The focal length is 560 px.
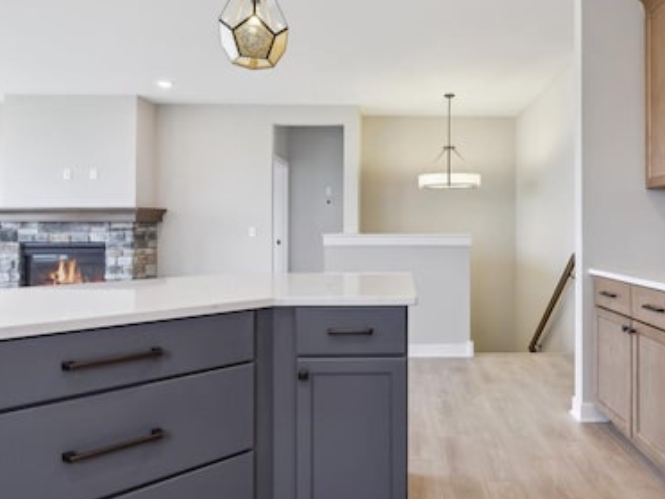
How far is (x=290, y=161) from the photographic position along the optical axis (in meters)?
7.83

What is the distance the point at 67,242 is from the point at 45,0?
3.18 metres

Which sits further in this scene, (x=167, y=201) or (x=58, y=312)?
(x=167, y=201)

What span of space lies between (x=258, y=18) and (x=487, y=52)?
9.69ft

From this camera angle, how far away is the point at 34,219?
21.4 feet

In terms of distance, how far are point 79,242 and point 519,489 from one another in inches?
220

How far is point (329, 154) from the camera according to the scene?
7.78m

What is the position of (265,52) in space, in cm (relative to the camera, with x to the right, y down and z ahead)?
(-25, -76, 219)

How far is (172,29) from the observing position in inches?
172

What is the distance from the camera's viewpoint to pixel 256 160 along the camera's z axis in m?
6.63

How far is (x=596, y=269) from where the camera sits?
291 cm

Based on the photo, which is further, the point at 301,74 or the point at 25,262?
the point at 25,262

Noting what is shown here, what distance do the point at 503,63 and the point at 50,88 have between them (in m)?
4.65

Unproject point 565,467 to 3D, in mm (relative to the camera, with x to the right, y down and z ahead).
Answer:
(1071, 1000, 2472)

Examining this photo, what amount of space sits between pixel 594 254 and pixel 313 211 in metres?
5.19

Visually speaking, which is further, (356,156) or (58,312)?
(356,156)

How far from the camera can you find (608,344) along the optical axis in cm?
271

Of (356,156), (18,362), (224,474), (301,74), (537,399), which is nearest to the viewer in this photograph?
(18,362)

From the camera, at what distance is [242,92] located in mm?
6149

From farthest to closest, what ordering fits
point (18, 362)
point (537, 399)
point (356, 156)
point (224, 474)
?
1. point (356, 156)
2. point (537, 399)
3. point (224, 474)
4. point (18, 362)

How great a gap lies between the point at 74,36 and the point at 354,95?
2710 millimetres

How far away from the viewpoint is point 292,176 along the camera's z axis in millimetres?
7849

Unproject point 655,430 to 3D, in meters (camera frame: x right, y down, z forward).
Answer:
(1.36, 0.76, 2.22)
